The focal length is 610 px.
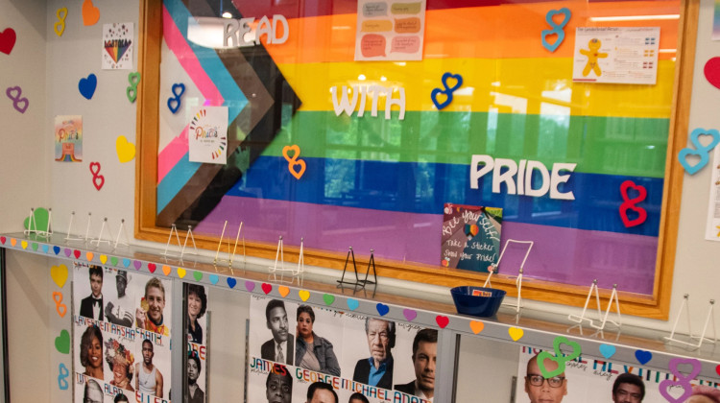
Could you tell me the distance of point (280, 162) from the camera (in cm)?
260

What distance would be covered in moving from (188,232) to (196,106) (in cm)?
59

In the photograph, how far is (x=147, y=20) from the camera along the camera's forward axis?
114 inches

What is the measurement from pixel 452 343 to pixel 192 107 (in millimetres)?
1666

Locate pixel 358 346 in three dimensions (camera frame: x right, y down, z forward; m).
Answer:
(-0.01, 0.55, 2.28)

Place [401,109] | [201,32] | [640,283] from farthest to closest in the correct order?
[201,32], [401,109], [640,283]

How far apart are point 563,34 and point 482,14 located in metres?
0.30

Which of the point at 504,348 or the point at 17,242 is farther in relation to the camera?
the point at 17,242

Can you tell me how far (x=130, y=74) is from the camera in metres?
2.97

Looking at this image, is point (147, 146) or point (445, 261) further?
point (147, 146)

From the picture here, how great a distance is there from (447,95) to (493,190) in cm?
39

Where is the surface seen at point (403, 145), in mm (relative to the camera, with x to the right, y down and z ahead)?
(167, -215, 2314)

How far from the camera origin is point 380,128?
7.73 feet

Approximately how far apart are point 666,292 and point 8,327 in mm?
3106

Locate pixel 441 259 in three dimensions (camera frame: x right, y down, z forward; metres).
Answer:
(0.30, 0.21, 2.24)

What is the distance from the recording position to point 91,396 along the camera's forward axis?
3076 mm

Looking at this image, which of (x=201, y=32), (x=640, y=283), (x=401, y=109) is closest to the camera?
(x=640, y=283)

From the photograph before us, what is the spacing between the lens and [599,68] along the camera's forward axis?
6.40 feet

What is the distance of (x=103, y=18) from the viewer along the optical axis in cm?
307

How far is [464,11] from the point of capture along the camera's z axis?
2189 millimetres

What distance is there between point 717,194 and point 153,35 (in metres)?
2.47

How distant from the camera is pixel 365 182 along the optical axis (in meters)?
2.40
